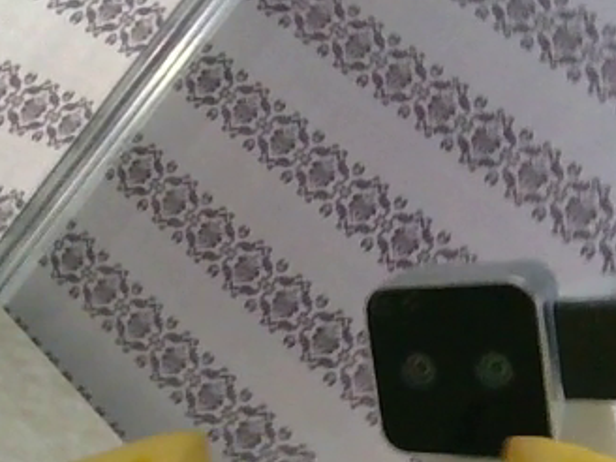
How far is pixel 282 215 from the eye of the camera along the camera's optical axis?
819mm

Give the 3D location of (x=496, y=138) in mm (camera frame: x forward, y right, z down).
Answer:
(752, 195, -96)

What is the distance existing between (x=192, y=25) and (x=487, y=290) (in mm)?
750

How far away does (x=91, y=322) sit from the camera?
0.88 metres

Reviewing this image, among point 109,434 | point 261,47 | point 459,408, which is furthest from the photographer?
point 261,47

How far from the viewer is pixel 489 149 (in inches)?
29.68

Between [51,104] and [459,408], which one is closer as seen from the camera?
[459,408]

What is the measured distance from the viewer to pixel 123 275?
874mm

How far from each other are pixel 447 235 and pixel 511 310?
23.86 inches

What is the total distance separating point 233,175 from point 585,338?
2.306 ft

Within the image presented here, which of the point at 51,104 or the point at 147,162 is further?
the point at 147,162

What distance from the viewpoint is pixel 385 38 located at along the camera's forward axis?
0.80 meters

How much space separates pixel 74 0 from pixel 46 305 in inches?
14.39

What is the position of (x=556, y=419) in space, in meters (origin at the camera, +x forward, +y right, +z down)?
(0.164, 0.056, 0.042)

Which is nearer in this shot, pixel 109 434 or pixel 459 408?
pixel 459 408

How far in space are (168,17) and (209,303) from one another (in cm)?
33.0

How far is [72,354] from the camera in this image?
88.0cm

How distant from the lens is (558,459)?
8.2 centimetres

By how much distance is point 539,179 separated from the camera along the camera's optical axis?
28.94 inches

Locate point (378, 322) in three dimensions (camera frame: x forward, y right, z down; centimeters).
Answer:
(17.9, 1.7, 2.2)

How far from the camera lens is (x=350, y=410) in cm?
77.2

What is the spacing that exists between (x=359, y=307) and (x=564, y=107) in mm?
294

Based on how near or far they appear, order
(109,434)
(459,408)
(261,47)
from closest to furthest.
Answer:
1. (459,408)
2. (109,434)
3. (261,47)
